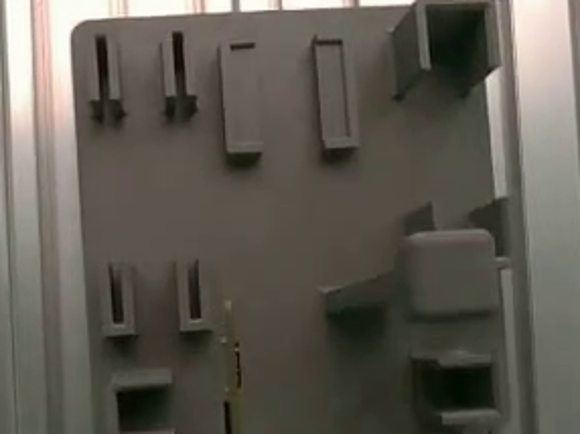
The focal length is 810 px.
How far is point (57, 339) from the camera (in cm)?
40.0
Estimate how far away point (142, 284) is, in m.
0.396
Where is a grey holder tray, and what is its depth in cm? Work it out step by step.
Location: (272, 157)
Edge pixels: (83, 239), (498, 216)
Size in the image = sqrt((498 - 83)**2 + (239 - 216)**2) = 416 px
True size ~ 19.9 cm
Depth = focal length * true size / size in the image = 810 * 19.9 / 416 = 38.7 cm
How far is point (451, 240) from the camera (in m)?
0.262
